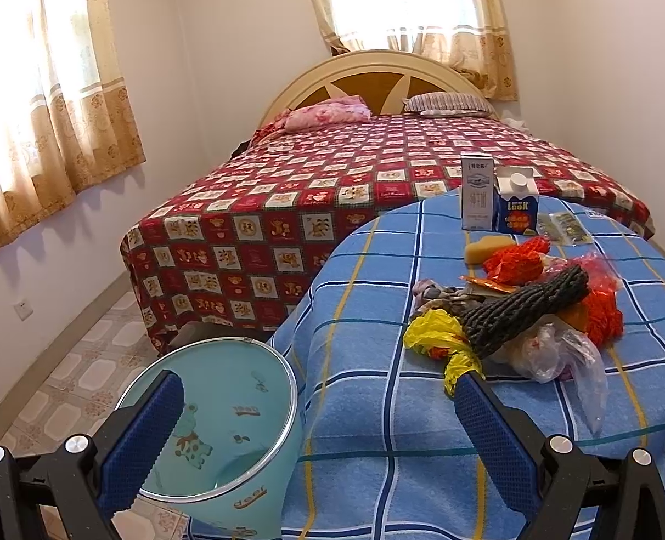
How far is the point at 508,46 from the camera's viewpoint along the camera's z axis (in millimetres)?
1966

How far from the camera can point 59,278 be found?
1.34 m

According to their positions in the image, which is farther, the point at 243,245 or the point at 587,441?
the point at 243,245

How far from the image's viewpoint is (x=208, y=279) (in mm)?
1030

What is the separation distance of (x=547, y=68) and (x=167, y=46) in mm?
3066

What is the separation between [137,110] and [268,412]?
2318 mm

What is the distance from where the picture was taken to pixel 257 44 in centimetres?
230.8

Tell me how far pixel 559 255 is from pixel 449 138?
1082 millimetres

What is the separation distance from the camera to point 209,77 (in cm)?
247.7

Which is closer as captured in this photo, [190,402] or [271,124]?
[190,402]

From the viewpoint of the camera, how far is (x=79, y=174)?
52.58 inches

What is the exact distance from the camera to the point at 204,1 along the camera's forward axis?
6.927ft

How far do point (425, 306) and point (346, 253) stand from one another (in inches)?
7.75

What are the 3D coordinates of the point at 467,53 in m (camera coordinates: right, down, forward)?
(1.069, -1.690, 2.092)

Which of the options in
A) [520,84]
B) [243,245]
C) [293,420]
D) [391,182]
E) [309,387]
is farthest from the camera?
[520,84]

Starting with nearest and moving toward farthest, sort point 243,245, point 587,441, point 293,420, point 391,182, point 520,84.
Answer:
point 587,441, point 293,420, point 391,182, point 243,245, point 520,84

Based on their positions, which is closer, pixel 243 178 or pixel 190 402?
pixel 190 402

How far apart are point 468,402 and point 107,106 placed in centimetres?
228.5

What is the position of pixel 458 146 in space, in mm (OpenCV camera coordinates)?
(488, -477, 1184)

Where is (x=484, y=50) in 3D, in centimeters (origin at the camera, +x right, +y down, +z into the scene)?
(119.6, -171.4, 203.3)

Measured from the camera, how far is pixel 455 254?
0.48m

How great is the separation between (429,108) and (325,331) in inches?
85.80

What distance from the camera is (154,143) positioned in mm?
2086
